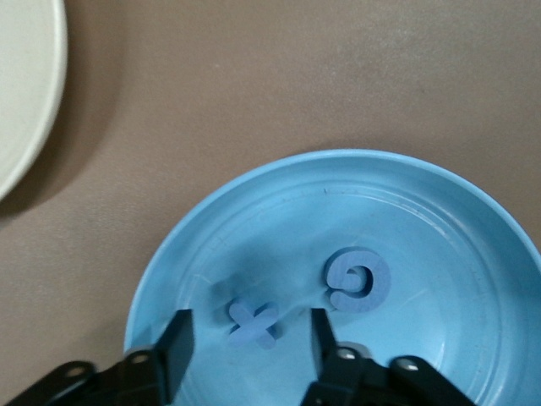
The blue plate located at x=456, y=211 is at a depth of 14.9 centimeters.
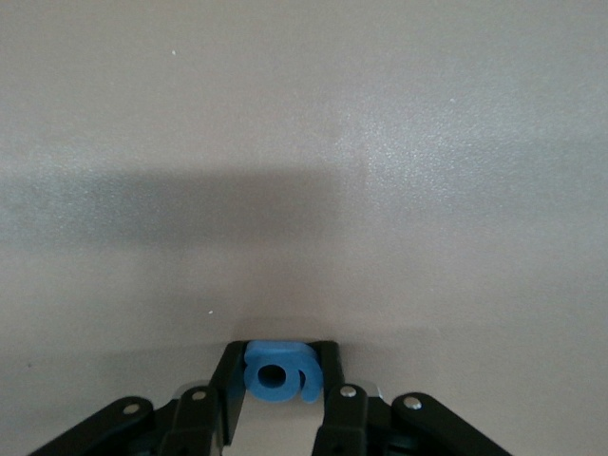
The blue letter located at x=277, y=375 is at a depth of 15.5 centimeters.
